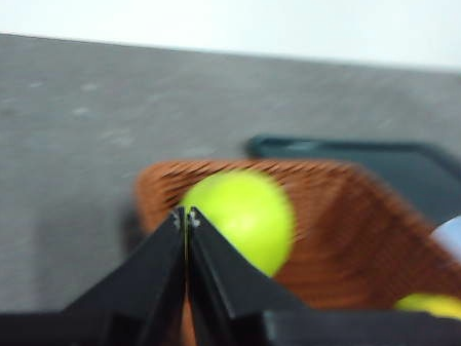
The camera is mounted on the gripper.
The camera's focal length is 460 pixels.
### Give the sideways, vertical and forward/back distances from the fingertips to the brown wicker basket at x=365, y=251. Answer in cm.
13.2 centimetres right, 13.5 centimetres down and 17.9 centimetres forward, relative to the hand.

